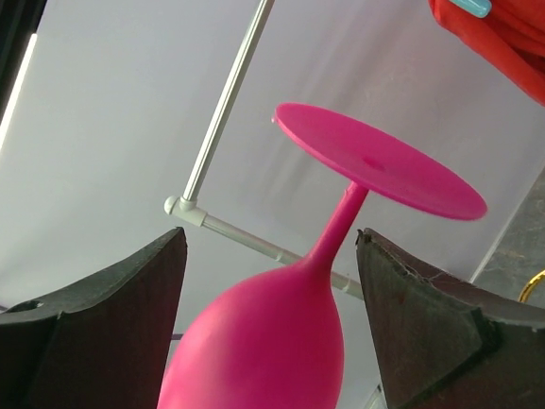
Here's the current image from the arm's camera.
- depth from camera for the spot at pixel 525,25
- 31 centimetres
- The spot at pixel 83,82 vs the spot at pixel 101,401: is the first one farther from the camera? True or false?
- True
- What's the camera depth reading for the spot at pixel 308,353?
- 14 centimetres
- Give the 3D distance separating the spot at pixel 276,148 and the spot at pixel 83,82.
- 38 centimetres
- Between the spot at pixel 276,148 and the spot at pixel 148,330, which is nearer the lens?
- The spot at pixel 148,330
